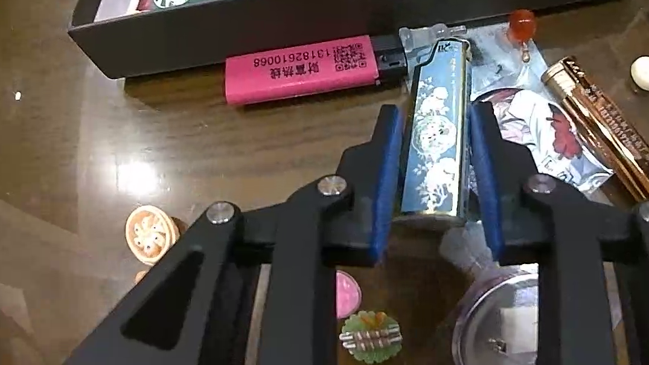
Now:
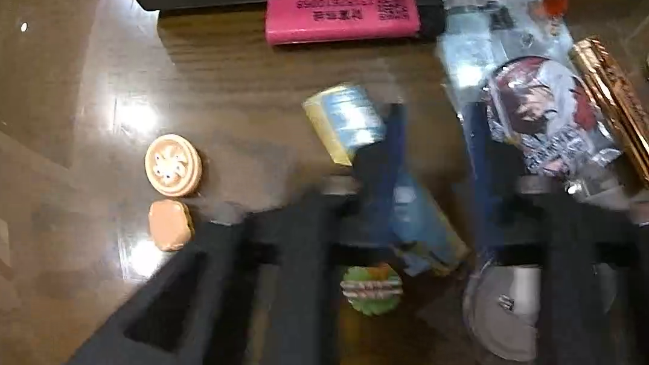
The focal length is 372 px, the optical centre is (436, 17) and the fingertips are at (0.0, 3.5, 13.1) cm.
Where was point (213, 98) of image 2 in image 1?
[184, 166]
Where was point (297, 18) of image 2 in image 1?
[255, 77]
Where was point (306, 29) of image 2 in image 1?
[264, 88]
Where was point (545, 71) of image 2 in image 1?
[518, 102]
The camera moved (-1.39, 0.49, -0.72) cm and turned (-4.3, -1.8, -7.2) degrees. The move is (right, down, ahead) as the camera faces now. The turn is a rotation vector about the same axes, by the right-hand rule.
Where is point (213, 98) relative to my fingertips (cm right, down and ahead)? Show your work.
In image 1: (184, 166)
Lens distortion: too large to triangulate
Depth by eye ≈ 13.2 cm
Right of the camera ≈ -9.3 cm
Down from the camera ≈ 3.4 cm
Offset = (right, down, depth) − fingertips = (-9.3, 3.4, 13.2) − (0.0, 3.5, 13.1) = (-9.3, -0.1, 0.1) cm
If I closed now, would that point be between the fingertips? no
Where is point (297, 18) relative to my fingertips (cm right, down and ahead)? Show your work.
In image 1: (255, 77)
Lens distortion: too large to triangulate
Depth by eye ≈ 15.0 cm
Right of the camera ≈ -5.9 cm
Down from the camera ≈ 0.1 cm
Offset = (right, down, depth) − fingertips = (-5.9, 0.1, 15.0) − (0.0, 3.5, 13.1) = (-5.9, -3.4, 1.9) cm
If I closed now, would that point be between the fingertips? no
